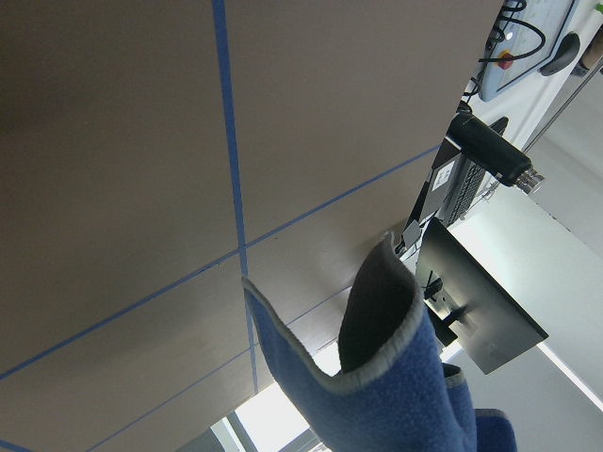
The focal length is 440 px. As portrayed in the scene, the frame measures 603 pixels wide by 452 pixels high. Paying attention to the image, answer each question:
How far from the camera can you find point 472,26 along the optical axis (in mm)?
558

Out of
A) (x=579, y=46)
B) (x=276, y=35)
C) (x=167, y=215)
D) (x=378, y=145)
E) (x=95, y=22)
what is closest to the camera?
(x=95, y=22)

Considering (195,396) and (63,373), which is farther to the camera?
(195,396)

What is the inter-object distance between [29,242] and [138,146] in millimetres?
128

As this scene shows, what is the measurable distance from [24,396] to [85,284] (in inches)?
8.34

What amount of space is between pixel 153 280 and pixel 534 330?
0.697 meters

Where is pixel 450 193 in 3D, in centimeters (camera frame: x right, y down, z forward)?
(43.6, -10.3, 128.4)

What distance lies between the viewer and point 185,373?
820 mm

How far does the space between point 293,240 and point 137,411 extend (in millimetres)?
451

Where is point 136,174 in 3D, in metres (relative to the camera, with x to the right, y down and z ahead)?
(-0.152, -0.049, 0.402)

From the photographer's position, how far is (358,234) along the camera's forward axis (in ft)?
2.753

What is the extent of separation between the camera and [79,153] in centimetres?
35.0

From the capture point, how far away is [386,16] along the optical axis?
44.9 cm

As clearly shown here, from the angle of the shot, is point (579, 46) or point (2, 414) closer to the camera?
point (2, 414)

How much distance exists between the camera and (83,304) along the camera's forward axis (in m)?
0.491

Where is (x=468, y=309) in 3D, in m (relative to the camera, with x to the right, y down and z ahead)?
(0.388, 0.188, 1.020)

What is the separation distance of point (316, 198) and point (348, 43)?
24.1 cm

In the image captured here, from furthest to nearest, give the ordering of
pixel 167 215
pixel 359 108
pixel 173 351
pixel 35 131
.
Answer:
pixel 173 351, pixel 359 108, pixel 167 215, pixel 35 131

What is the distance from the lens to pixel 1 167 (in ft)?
1.046

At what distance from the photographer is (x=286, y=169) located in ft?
1.774

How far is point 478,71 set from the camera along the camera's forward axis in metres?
0.858

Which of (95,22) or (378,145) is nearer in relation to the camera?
(95,22)

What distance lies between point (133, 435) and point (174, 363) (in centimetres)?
26.5
